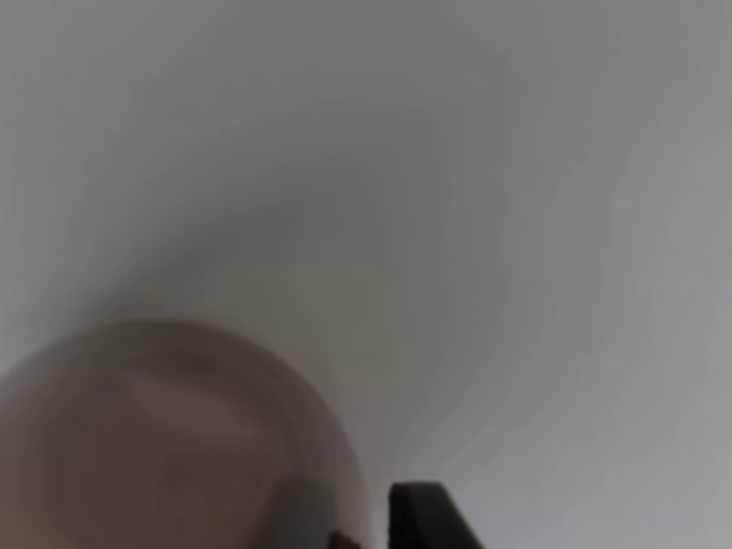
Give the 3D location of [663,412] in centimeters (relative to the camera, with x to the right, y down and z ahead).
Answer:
(4.9, 2.3, 16.4)

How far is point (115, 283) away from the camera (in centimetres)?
16.3

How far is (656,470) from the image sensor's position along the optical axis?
16.6 cm

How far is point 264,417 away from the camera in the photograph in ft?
0.551

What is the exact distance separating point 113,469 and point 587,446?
0.080 meters

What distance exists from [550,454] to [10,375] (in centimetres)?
9.3

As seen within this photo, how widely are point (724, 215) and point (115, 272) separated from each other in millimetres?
98

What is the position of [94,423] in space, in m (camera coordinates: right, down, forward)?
(-0.047, 0.026, 0.167)

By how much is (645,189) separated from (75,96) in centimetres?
9.2

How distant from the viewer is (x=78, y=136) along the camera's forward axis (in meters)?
0.158

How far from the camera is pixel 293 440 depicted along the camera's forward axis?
0.168 m

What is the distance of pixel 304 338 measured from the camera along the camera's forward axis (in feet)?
0.536

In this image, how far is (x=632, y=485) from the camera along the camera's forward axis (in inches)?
6.55

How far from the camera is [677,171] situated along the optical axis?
0.156 metres

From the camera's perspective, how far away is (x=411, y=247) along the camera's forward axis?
160 mm

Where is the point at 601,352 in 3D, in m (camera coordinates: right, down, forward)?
(0.038, 0.013, 0.162)

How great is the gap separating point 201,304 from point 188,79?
37 mm

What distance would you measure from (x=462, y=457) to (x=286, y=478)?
3.0cm
